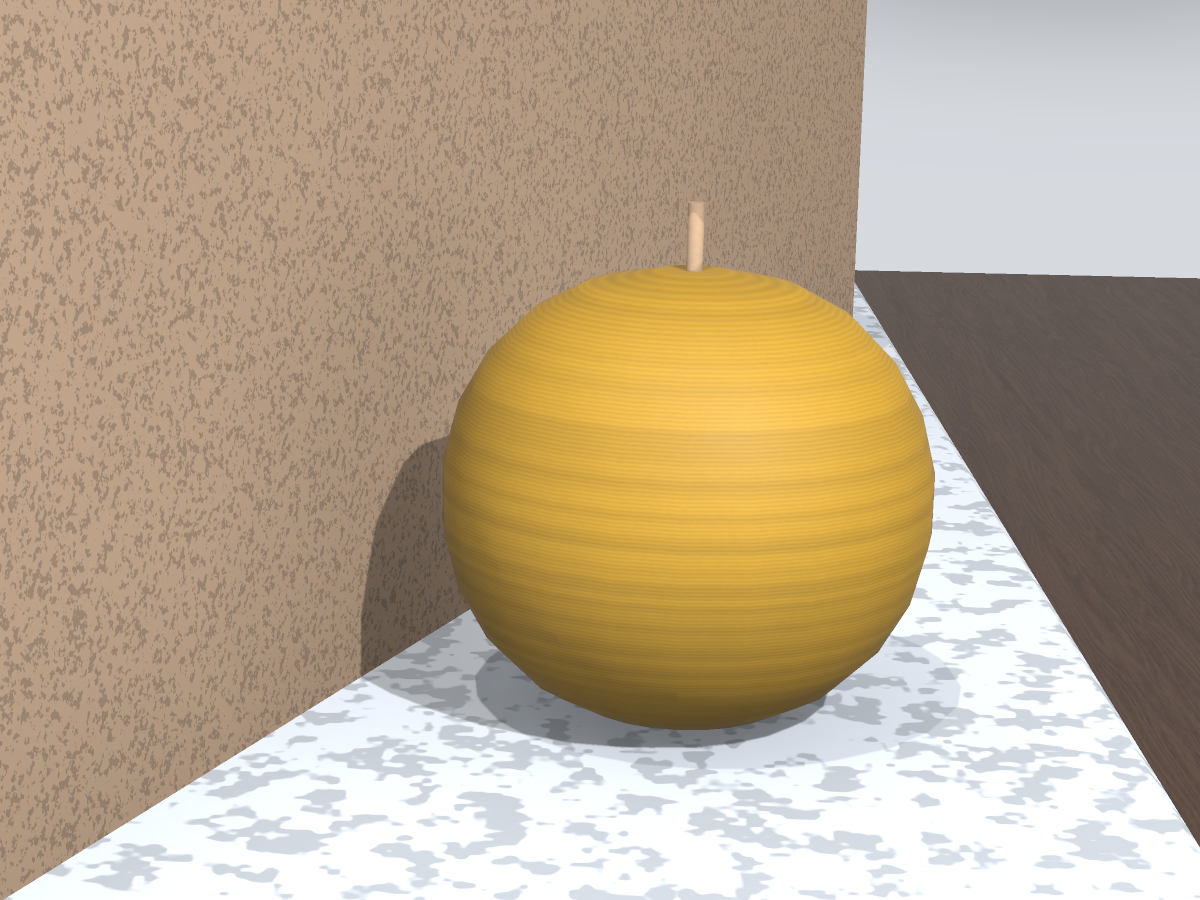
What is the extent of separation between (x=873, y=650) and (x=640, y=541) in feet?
0.153

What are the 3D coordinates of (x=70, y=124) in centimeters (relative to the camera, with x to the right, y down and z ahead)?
(-6.5, -4.0, 31.3)

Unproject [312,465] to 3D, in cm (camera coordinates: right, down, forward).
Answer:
(-4.3, 0.2, 38.3)

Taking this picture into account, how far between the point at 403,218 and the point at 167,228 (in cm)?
7.3

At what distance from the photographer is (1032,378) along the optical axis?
13.381ft

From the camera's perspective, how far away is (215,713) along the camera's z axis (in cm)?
36.3

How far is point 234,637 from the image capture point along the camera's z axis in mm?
366

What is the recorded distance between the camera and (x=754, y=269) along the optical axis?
580 millimetres

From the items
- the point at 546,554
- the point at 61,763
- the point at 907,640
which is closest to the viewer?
the point at 61,763

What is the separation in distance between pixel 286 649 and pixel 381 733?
19 mm

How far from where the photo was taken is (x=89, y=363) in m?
0.322

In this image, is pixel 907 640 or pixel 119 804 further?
pixel 907 640

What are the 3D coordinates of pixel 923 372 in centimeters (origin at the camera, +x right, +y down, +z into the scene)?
(52.2, -12.5, 410.7)

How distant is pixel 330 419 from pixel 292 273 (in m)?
0.027

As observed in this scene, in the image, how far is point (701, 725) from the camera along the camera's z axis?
37.5cm

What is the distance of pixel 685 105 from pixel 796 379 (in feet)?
0.585

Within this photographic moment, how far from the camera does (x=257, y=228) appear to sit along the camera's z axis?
0.360m

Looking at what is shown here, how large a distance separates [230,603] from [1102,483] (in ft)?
10.158

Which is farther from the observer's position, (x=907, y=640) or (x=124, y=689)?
(x=907, y=640)

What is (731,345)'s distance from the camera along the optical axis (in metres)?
0.357

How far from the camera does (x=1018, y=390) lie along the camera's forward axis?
13.056ft

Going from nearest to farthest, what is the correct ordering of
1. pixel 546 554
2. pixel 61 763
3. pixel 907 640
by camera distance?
pixel 61 763 < pixel 546 554 < pixel 907 640

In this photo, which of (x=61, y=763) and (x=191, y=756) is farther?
(x=191, y=756)
